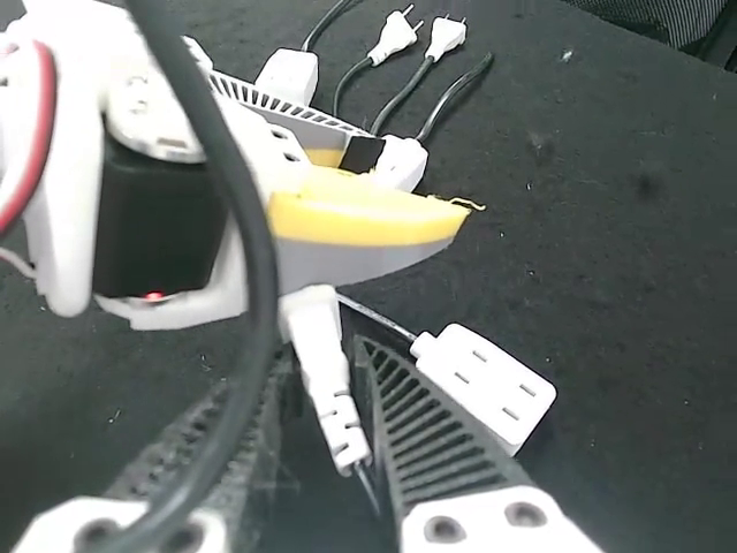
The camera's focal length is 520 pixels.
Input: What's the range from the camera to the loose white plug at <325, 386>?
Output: 11.4 cm
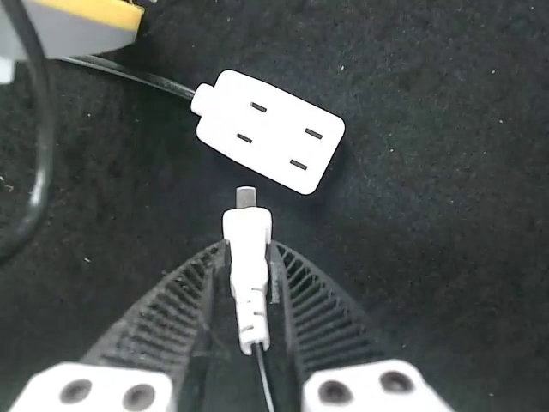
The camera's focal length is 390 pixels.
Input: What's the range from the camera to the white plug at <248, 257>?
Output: 12.3 cm
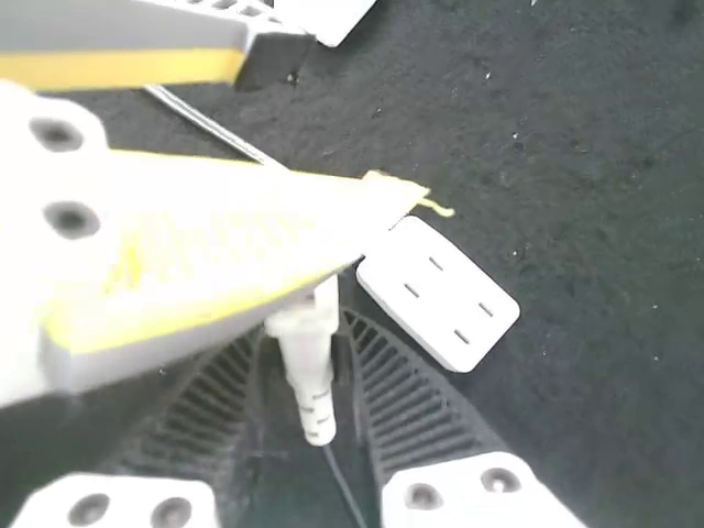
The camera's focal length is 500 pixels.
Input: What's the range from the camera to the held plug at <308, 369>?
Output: 11.4 cm
